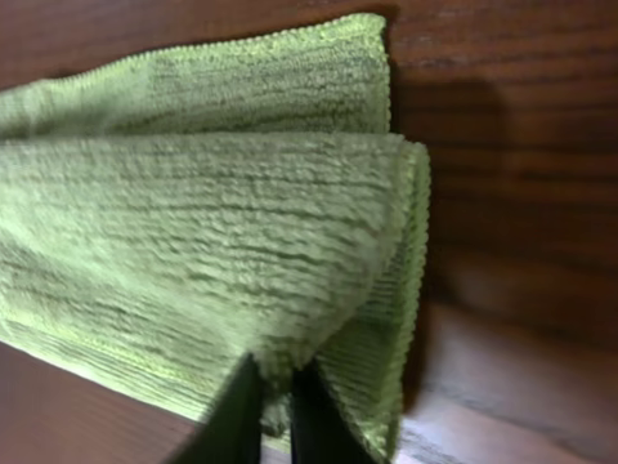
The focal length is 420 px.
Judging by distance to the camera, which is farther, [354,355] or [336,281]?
[354,355]

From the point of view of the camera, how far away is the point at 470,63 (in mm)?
101

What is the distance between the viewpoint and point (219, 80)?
13.0 cm

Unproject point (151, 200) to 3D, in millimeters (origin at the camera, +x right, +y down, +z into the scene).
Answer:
(-43, -9, 110)

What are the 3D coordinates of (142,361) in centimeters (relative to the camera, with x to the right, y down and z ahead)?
(-5.4, 4.2, 13.1)

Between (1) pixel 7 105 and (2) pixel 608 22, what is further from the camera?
(1) pixel 7 105

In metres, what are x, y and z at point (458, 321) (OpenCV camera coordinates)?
(0.038, 0.023, 0.109)

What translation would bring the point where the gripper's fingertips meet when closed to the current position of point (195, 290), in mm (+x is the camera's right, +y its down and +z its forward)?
(-20, -20, 9)

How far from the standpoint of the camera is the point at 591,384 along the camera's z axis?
0.322ft

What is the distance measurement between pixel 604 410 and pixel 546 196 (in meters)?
0.049

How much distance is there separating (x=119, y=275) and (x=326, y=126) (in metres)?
0.077

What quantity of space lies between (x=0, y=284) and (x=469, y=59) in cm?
19.0

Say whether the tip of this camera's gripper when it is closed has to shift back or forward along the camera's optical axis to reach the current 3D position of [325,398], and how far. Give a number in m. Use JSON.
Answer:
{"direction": "back", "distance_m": 0.021}

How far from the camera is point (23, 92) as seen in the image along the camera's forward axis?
17.7cm

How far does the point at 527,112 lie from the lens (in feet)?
0.318

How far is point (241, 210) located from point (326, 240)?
2.2 cm

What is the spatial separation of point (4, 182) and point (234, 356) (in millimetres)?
119

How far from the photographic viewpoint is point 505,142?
0.100 meters

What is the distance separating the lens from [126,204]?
0.379 feet

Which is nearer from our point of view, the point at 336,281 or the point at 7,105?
the point at 336,281

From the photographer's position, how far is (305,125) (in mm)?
119

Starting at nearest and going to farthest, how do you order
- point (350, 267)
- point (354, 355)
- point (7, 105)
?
1. point (350, 267)
2. point (354, 355)
3. point (7, 105)

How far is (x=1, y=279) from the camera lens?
164mm

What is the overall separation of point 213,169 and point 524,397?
0.094 m

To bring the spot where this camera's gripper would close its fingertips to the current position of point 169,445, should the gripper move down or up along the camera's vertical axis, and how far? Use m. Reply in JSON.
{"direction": "down", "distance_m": 0.053}

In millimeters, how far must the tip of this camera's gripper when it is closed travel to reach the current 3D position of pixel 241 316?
17

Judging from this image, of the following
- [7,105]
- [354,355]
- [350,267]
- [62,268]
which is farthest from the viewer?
[7,105]
